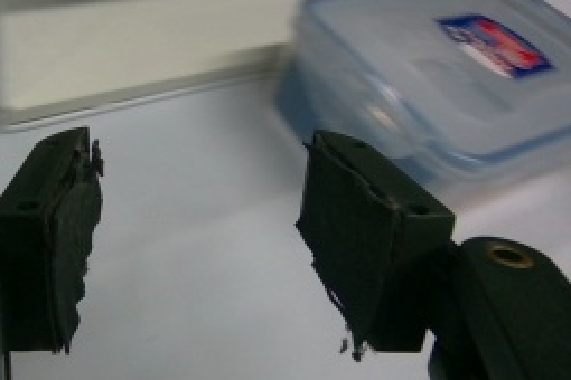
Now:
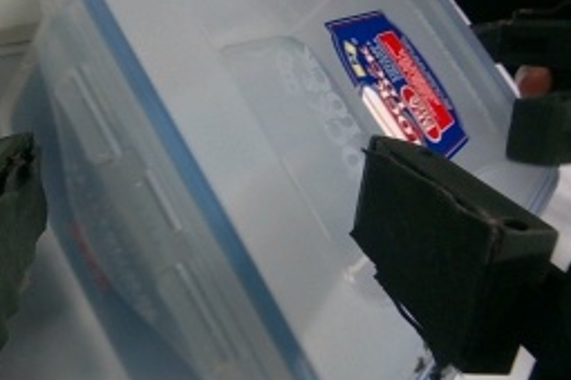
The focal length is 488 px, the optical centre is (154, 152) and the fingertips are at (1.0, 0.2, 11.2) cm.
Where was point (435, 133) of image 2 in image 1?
[522, 64]
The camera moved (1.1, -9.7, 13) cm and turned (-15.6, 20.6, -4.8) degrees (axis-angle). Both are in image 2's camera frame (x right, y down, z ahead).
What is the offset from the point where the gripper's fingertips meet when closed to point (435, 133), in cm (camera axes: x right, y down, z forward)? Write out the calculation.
Same point in image 1: (522, 64)
Lens distortion: small
Corrected for the turn = (522, 64) rotated by (15.6, -20.6, 4.8) degrees = (324, -33)
Parallax in y = -33 − 133 = -166 px
Pixels from centre = -33 − 152 = -185 px
Depth = (focal length × move down − pixels from centre × move ahead) / parallax = (488 × (-9.7) − (-185) × 13) / (-166) = (-4733.6 − (-2405)) / (-166) = -2328.6 / (-166) = 14.0 cm
Right of the camera = (x − centre x) × depth / focal length = (435 − 154) × 14.0 / 488 = 8.1 cm
Down from the camera = (y − centre y) × depth / focal length = (133 − 152) × 14.0 / 488 = -0.5 cm
From the fingertips = (right, down, depth) − fingertips = (8.1, -0.5, 14.0) − (1.0, 0.2, 11.2) = (7.1, -0.7, 2.8) cm
Between the fingers? no
